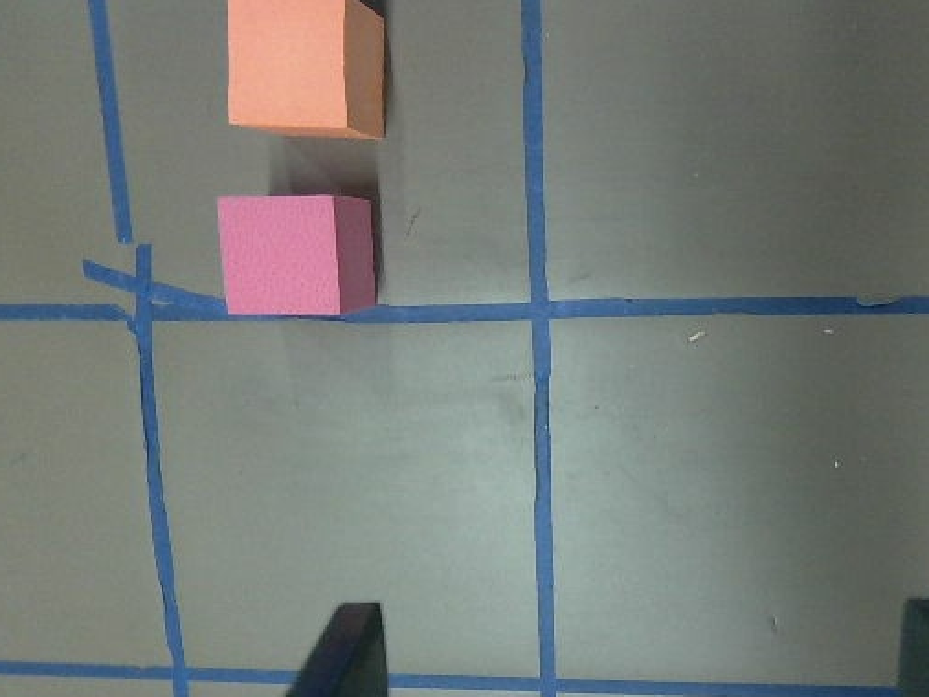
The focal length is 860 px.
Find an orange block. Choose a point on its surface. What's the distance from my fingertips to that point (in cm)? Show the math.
Where the fingertips would meet: at (642, 614), depth ≈ 15.9 cm
Orange block: at (305, 50), depth ≈ 40.4 cm
Forward = object depth - fingertip depth = 40.4 - 15.9 = 24.5 cm
Right of the fingertips ≈ -14.1 cm
Down from the fingertips ≈ -20.7 cm
Distance = √(forward² + right² + down²) = √(24.5² + (-14.1)² + (-20.7)²) = 35.0 cm
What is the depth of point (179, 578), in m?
0.54
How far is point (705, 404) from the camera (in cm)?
48.9
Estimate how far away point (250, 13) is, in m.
0.40
